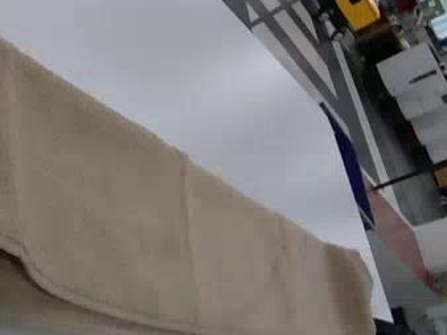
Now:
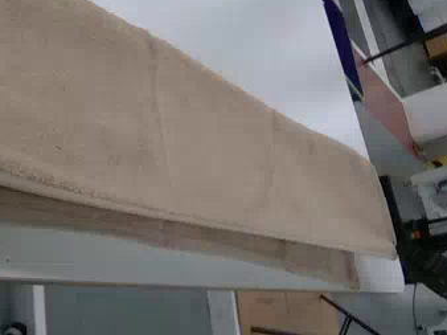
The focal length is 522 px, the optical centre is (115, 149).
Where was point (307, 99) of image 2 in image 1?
[324, 235]
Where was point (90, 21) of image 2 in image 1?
[145, 169]
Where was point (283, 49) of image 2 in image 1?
[302, 187]
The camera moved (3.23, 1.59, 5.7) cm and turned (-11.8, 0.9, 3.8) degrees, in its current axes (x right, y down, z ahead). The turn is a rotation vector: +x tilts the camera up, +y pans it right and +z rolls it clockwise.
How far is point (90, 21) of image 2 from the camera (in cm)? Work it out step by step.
Match in image 1: (145, 169)
Lens distortion: small
With the camera's turn undone = (145, 169) rotated by (11.8, -0.9, -3.8) degrees = (135, 59)
Shift in x = 135 - 90 = 45 px
Pixels from centre = 135 - 115 = 20 px
Depth = (focal length * move right - pixels from centre * move ahead) / shift = (522 * 3.23 - 20 * 5.7) / 45 = (1686.06 - 114) / 45 = 1572.06 / 45 = 34.9 cm
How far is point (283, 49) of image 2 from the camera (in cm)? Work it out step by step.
Match in image 1: (302, 187)
Lens distortion: small
With the camera's turn undone = (302, 187) rotated by (11.8, -0.9, -3.8) degrees = (293, 67)
Shift in y = 67 - 49 = 18 px
Pixels from centre = 67 - 149 = -82 px
Depth = (focal length * move down - pixels from centre * move ahead) / shift = (522 * 1.59 - (-82) * 5.7) / 18 = (829.98 - (-467.4)) / 18 = 1297.38 / 18 = 72.1 cm
